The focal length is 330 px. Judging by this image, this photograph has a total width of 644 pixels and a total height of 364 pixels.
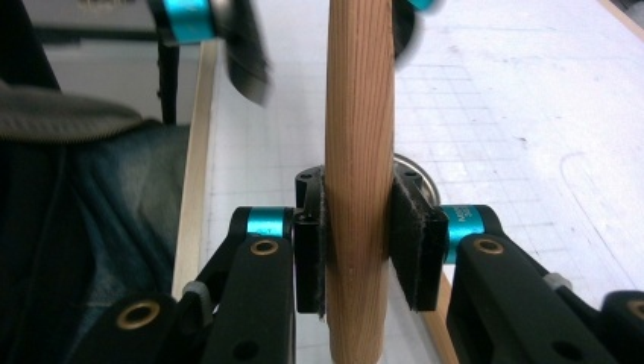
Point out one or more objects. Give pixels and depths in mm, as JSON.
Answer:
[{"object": "wooden handle", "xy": [360, 152], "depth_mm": 82}]

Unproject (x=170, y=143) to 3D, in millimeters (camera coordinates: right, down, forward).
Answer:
(-158, -40, 344)

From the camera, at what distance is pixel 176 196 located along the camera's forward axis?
314 mm

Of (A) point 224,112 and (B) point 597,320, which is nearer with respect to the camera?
(B) point 597,320

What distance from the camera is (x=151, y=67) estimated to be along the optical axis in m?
1.207

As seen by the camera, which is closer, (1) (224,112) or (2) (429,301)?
(2) (429,301)

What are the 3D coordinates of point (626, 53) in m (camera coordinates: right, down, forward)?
(0.355, -0.149, 0.384)

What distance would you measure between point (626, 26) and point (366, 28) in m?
0.539

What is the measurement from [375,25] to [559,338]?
0.230 feet

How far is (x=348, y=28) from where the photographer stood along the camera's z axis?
80 mm

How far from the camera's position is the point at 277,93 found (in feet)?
0.926

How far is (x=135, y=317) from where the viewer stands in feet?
0.167

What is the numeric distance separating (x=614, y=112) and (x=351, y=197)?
0.368 metres

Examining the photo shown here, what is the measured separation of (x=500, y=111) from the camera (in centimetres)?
30.0

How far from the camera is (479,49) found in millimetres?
356

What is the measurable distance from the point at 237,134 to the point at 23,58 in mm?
269

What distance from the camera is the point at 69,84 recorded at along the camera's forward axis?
1124 mm
